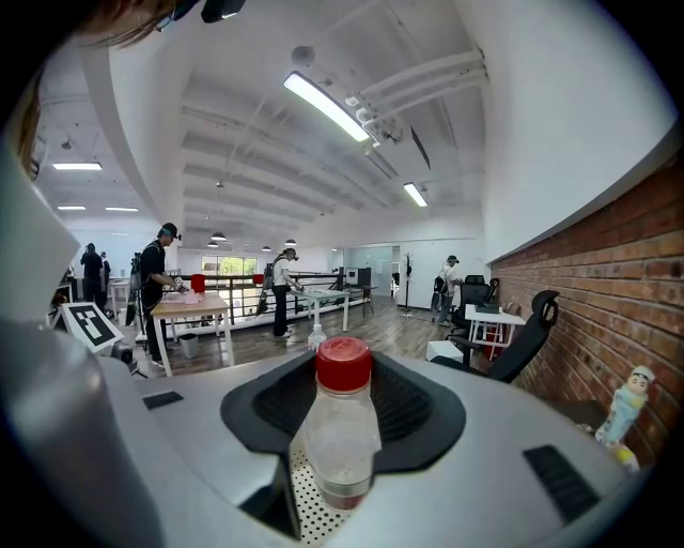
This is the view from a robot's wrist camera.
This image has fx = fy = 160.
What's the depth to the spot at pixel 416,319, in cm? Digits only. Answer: 373.1
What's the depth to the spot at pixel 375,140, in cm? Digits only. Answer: 168.1
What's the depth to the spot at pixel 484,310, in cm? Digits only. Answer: 142.9
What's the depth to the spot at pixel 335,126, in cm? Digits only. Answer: 207.2
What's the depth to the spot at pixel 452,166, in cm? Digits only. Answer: 240.9
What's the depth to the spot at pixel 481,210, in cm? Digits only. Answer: 342.1
